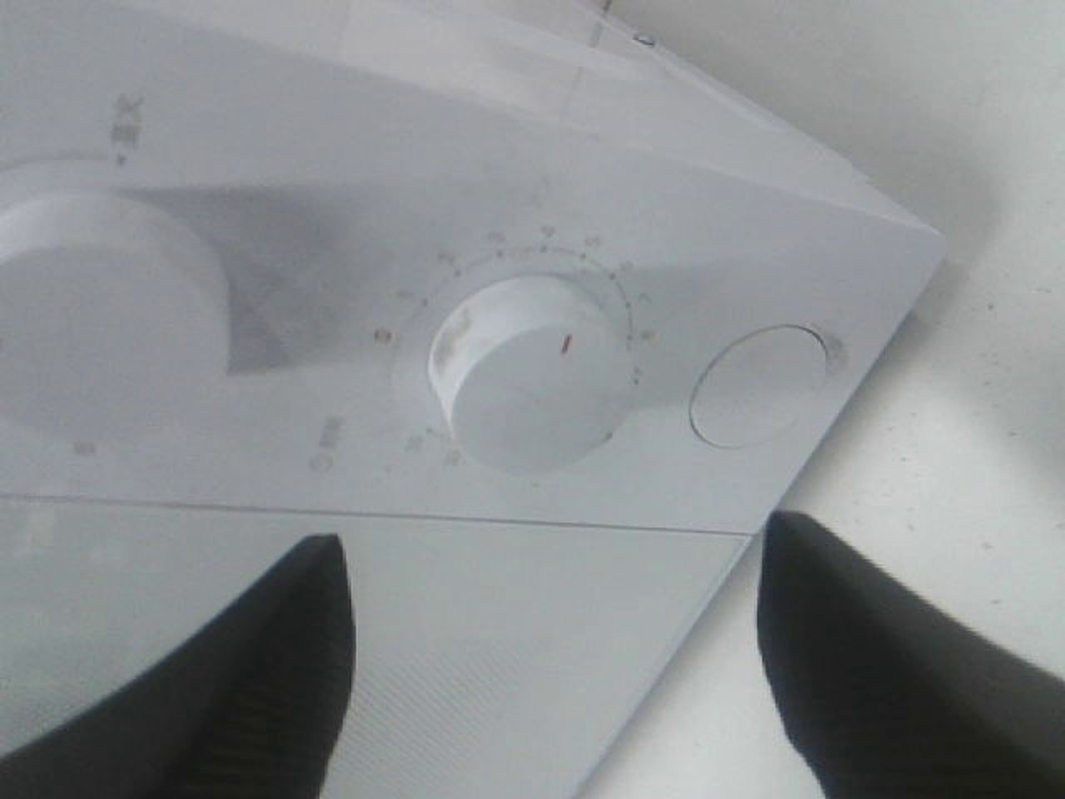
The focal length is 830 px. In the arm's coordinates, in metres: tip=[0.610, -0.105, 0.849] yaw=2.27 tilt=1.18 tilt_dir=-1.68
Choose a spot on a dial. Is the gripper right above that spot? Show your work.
Dial: at (530, 365)
Where the gripper would land: (1022, 660)
Error right in the picture ≈ -0.016 m
Error up in the picture ≈ 0.049 m
Picture right, in the arm's axes = (cos(yaw), sin(yaw)) = (cos(2.27), sin(2.27)) = (-0.644, 0.765)
Picture up, in the arm's axes = (-sin(yaw), cos(yaw)) = (-0.765, -0.644)
Move = error right × picture right + error up × picture up = -0.016 × (-0.644, 0.765) + 0.049 × (-0.765, -0.644) = (-0.027, -0.044) m
New position = tip + move = (0.610, -0.105) + (-0.027, -0.044) = (0.583, -0.149) m
Length of the move = √((-0.027)² + (-0.044)²) = 0.052 m
Lined up (within 0.02 m)? 0.052 ≥ 0.02, so no
